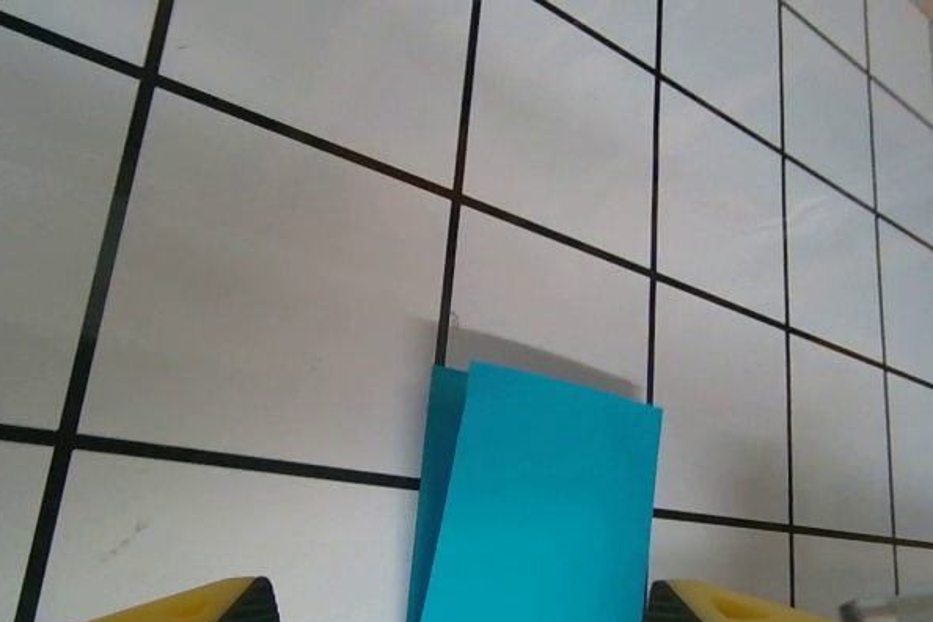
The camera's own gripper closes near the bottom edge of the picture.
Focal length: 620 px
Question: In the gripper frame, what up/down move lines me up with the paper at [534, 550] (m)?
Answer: 0.073 metres down

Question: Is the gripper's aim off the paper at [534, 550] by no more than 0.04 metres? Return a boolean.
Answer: False

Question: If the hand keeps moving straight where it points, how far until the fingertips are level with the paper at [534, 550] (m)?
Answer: 0.094 metres

